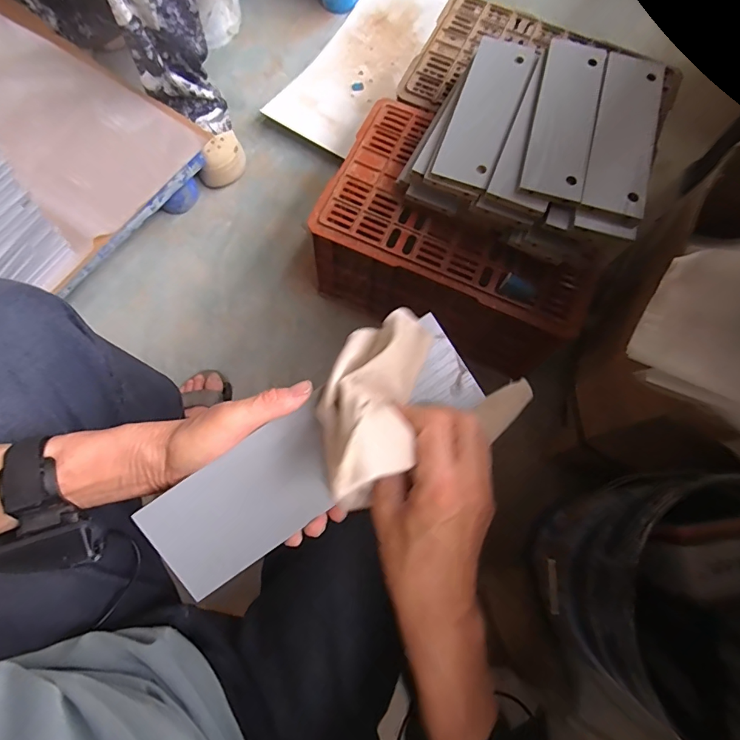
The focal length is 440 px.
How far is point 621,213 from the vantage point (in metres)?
0.564

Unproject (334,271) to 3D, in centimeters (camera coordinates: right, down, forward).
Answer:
(-6.5, -17.9, 80.1)

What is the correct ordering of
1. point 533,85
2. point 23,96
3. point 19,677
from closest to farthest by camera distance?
point 19,677
point 533,85
point 23,96

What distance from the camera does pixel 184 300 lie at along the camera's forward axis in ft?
2.967

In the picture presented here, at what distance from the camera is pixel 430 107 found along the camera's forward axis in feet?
2.462

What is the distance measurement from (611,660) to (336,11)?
4.475 feet

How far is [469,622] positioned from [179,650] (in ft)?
0.798

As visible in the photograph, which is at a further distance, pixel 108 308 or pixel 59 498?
pixel 108 308

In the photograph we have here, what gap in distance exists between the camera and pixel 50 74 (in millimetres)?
849

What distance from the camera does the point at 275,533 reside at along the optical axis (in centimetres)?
33.7

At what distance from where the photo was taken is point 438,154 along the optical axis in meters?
0.616

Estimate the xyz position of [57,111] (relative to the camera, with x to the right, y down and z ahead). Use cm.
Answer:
(-60.0, -49.6, 84.4)

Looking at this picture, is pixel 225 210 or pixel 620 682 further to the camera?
pixel 225 210

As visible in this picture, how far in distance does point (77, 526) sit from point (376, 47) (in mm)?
1186

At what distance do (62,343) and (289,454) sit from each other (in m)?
0.226

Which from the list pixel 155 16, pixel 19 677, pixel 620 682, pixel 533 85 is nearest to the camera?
pixel 19 677

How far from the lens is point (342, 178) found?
2.334ft

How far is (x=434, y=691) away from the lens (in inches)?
10.61

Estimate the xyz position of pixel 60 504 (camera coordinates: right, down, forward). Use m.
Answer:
(-0.225, 0.098, 0.321)

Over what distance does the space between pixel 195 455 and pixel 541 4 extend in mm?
1382

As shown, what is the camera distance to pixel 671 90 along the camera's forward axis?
0.762 metres

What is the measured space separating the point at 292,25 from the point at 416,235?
2.566 feet
